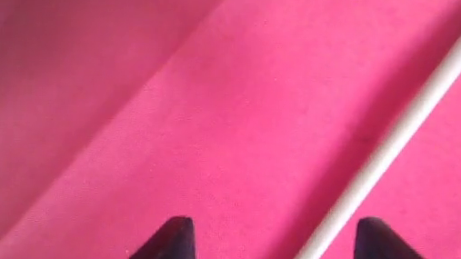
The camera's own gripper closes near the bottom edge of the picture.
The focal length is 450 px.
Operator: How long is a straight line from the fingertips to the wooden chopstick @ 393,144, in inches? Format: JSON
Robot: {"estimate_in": 2.4}
